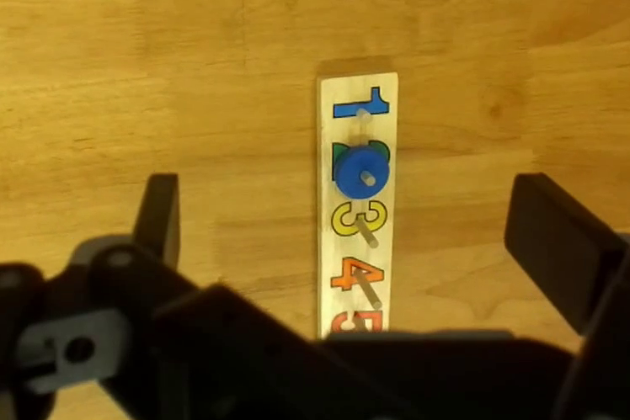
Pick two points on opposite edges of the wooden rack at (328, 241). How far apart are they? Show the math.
Real span ≈ 5.7 cm
Opposite edges: (317, 204), (394, 204)
Apparent span = 394 - 317 = 77 px
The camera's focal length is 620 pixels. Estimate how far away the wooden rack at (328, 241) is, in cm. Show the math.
Distance from the camera = focal length × real span / apparent span = 620 × 5.7 / 77 = 45.9 cm
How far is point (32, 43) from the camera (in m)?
0.38
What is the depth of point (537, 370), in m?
0.09
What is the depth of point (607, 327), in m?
0.09
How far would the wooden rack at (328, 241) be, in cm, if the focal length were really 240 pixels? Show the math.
Distance from the camera = focal length × real span / apparent span = 240 × 5.7 / 77 = 17.8 cm
